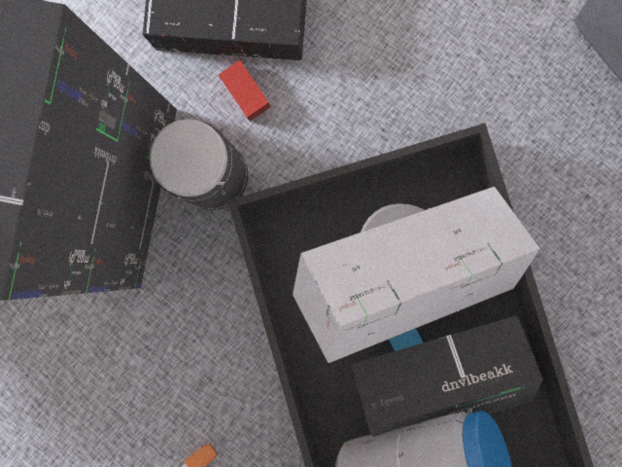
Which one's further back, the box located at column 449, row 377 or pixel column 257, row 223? Pixel column 257, row 223.
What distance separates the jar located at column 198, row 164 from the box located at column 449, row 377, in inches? 11.8 inches.
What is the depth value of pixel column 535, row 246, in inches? 26.6 inches.
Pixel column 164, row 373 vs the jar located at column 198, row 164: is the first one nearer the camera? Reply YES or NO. NO.
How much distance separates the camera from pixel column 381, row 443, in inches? 27.4 inches.
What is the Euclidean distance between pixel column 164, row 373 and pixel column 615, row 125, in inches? 21.4 inches.
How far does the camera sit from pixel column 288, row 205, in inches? 31.5 inches.
